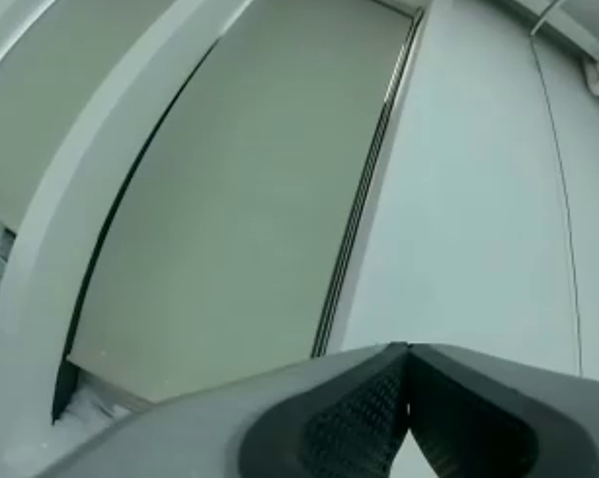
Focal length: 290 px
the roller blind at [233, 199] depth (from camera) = 36.5 inches.
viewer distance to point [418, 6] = 43.1 inches.
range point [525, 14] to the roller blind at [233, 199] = 68.7 inches.
